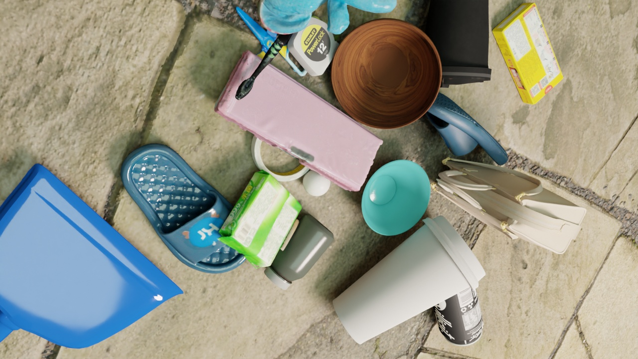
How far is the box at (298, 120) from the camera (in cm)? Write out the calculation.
Edge pixels: (228, 79), (370, 167)
Actual span across the line of sight ≈ 22.6 cm
Apparent span = sqrt((370 - 228)^2 + (167 - 79)^2) = 167 px
Focal length ≈ 460 px
Distance from the camera = focal length * actual span / apparent span = 460 * 22.6 / 167 = 62.3 cm
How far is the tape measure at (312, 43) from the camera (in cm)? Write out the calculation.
Edge pixels: (292, 34), (325, 71)
Actual span across the line of sight ≈ 6.6 cm
Apparent span = sqrt((325 - 292)^2 + (71 - 34)^2) = 50 px
Distance from the camera = focal length * actual span / apparent span = 460 * 6.6 / 50 = 60.7 cm
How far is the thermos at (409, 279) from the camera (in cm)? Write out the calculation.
Edge pixels: (344, 328), (465, 241)
Actual span across the line of sight ≈ 23.5 cm
Apparent span = sqrt((465 - 344)^2 + (328 - 241)^2) = 149 px
Distance from the camera = focal length * actual span / apparent span = 460 * 23.5 / 149 = 72.6 cm
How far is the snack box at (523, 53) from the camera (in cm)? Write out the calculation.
Edge pixels: (511, 12), (545, 94)
Actual span across the line of sight ≈ 14.8 cm
Apparent span = sqrt((545 - 511)^2 + (94 - 12)^2) = 89 px
Distance from the camera = focal length * actual span / apparent span = 460 * 14.8 / 89 = 76.5 cm
